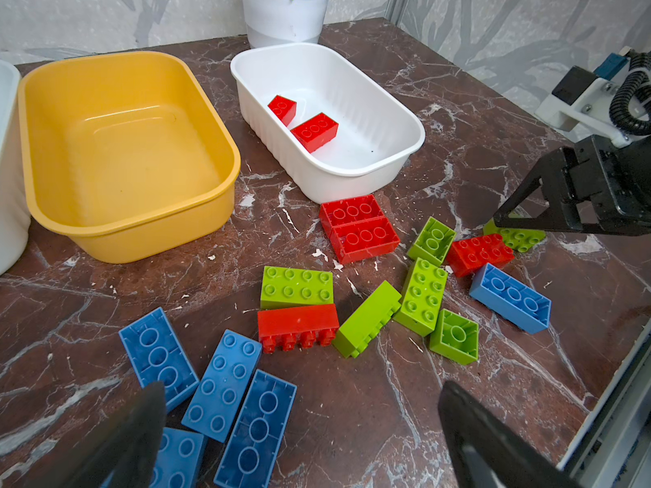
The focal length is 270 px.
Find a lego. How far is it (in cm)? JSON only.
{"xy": [507, 297], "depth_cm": 26.5}
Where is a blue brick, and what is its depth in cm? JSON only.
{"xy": [247, 465], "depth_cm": 17.3}
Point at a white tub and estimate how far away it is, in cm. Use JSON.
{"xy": [306, 73], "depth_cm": 42.6}
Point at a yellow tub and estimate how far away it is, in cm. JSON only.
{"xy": [133, 158], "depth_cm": 32.1}
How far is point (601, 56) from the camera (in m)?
0.46
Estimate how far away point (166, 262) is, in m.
0.26
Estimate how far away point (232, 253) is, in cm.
27.7
